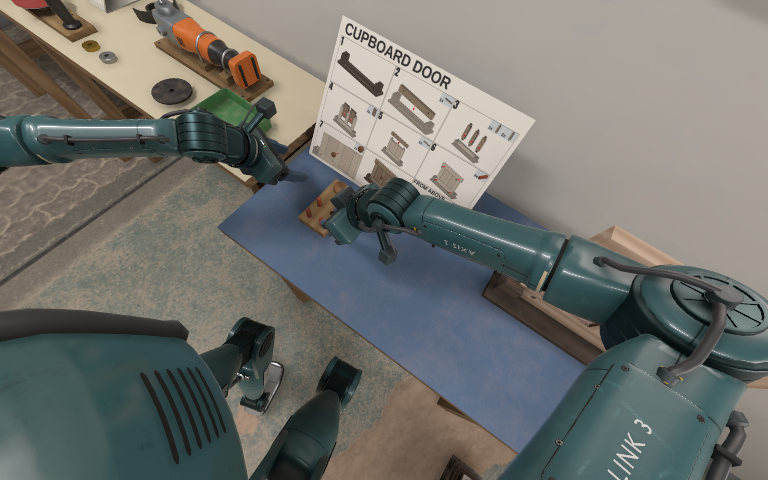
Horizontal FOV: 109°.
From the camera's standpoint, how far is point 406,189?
0.362 meters

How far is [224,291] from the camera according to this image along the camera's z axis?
4.205ft

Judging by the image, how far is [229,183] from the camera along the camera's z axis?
1518 mm

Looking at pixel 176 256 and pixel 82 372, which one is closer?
pixel 82 372

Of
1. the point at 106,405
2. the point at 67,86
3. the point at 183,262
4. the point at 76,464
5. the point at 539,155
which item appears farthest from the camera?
the point at 67,86

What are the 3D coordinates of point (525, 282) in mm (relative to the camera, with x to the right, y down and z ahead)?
(148, 44, 289)

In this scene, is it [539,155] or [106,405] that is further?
[539,155]

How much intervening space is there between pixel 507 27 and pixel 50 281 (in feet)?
6.277

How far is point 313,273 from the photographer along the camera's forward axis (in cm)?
59.2

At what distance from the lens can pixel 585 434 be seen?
0.162m

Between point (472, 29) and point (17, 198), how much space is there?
2.136m

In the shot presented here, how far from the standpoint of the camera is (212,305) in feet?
4.104

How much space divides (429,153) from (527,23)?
0.833 feet

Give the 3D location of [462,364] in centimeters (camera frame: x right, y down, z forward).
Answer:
(15.7, 24.8, 55.1)

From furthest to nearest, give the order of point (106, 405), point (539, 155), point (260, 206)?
1. point (260, 206)
2. point (539, 155)
3. point (106, 405)

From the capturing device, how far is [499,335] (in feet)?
1.914

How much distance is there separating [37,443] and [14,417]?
0.014 m

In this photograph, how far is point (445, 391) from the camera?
20.76 inches

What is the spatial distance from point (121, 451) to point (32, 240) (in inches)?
74.78

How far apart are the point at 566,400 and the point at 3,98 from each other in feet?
9.303

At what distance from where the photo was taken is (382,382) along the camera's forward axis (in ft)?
3.942

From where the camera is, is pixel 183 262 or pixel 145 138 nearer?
pixel 145 138

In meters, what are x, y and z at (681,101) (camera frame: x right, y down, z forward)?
(0.439, -0.204, 0.407)
